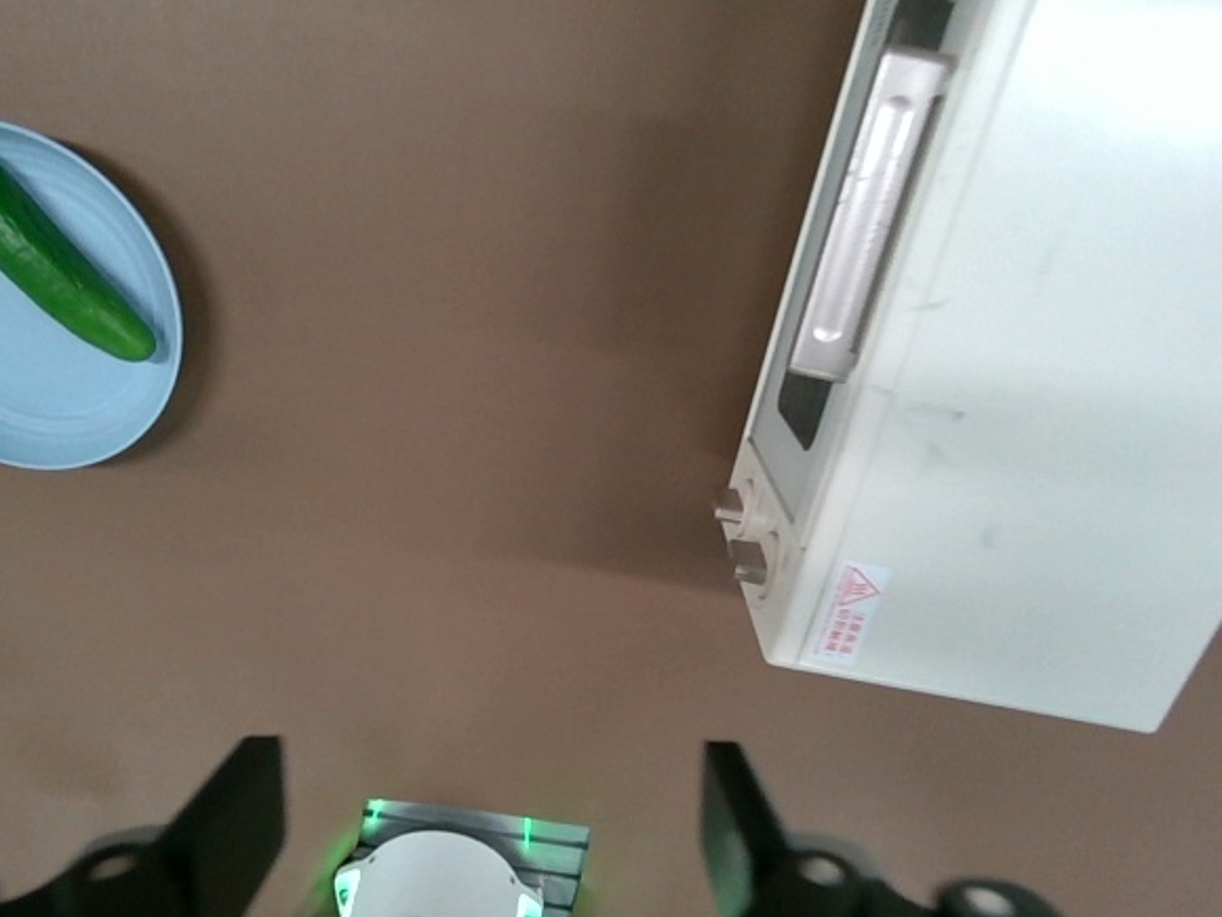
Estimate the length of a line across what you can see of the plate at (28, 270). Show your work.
Physical size ≈ 22.5 cm
Edges: (28, 131), (28, 466)
Apparent size = 466 - 131 = 335 px
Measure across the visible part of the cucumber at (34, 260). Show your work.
Physical size ≈ 4.1 cm
Edges: (13, 279), (63, 234)
Apparent size = √((63 - 13)² + (279 - 234)²) = 67 px
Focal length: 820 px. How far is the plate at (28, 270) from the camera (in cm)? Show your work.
Distance = focal length · physical size / apparent size = 820 · 22.5 / 335 = 55.1 cm
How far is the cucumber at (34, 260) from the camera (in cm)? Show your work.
Distance = focal length · physical size / apparent size = 820 · 4.1 / 67 = 50.2 cm
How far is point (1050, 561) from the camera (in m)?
0.368
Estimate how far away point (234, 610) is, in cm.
63.4
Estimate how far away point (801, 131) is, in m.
0.494
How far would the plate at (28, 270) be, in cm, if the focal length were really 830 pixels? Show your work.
Distance = focal length · physical size / apparent size = 830 · 22.5 / 335 = 55.7 cm
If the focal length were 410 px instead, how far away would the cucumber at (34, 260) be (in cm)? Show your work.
Distance = focal length · physical size / apparent size = 410 · 4.1 / 67 = 25.1 cm
